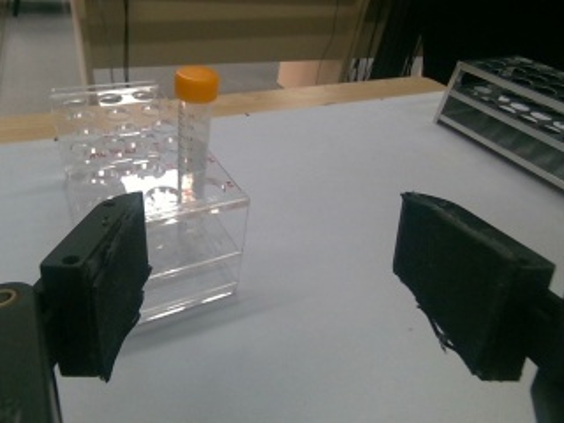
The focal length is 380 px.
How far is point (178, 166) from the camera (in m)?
0.208
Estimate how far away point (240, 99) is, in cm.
50.8
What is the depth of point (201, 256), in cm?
20.8
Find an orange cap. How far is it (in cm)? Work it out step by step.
Pixel: (198, 80)
Edge pixels: (175, 84), (217, 84)
Apparent size = 217 - 175 = 42 px
Real size: about 2.0 cm
Depth = focal length * real size / apparent size = 380 * 2.0 / 42 = 18.1 cm
